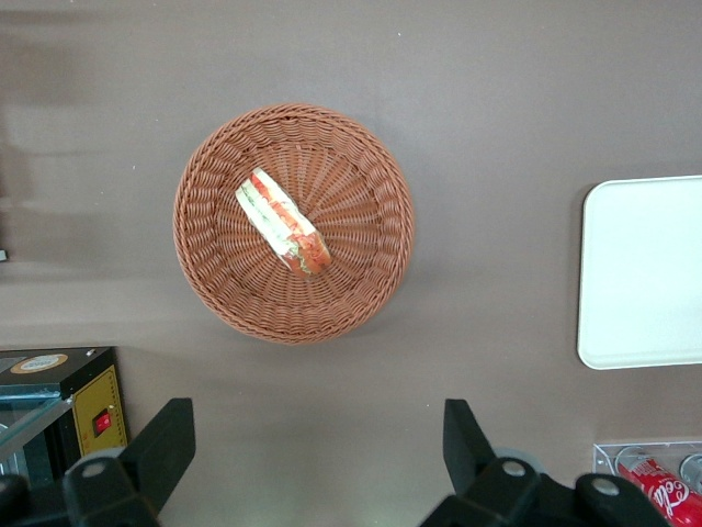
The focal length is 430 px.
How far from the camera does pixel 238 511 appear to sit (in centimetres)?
65.9

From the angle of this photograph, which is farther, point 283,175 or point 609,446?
point 609,446

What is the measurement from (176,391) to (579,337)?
1.922 ft

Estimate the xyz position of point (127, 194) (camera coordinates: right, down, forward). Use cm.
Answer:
(-30.2, -9.9, 56.4)

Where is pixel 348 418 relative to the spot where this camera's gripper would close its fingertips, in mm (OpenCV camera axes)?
(4, 168, 464)

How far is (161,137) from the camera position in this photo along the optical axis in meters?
0.549

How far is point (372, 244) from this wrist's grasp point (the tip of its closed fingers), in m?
0.409

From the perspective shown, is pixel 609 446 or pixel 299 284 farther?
pixel 609 446

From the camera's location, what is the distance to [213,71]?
53.4 centimetres

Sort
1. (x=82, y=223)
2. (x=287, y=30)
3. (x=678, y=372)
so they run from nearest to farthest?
(x=287, y=30) → (x=82, y=223) → (x=678, y=372)

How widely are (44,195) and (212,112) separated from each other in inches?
10.01

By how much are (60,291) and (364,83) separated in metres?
0.502

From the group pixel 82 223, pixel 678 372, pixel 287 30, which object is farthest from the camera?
pixel 678 372

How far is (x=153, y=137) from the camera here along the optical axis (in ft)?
1.803

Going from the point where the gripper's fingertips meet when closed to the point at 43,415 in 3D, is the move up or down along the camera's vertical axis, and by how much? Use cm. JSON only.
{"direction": "down", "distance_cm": 10.7}

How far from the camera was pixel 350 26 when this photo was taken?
1.721 feet

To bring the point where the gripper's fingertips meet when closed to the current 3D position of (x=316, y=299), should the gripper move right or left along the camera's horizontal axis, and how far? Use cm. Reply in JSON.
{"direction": "left", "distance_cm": 3.9}

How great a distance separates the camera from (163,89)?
1.766 feet

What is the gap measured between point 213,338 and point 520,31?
57.2 cm

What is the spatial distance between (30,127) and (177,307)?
296 mm

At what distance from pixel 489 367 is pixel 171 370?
459 mm

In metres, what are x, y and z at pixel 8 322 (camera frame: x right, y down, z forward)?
(-0.489, 0.075, 0.598)

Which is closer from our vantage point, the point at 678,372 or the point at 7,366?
the point at 7,366

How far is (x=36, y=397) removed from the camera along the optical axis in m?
0.485

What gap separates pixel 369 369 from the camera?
0.612 meters

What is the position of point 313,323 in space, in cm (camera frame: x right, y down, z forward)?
(-5.4, 7.1, 56.1)

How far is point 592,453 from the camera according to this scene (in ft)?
2.097
